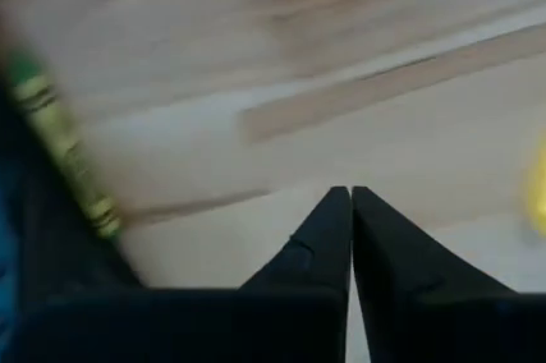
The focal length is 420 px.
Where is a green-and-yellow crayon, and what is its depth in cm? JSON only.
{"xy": [60, 143], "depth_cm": 17.2}
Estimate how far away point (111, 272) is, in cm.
19.6
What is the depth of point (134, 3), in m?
0.15
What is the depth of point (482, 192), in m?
0.19
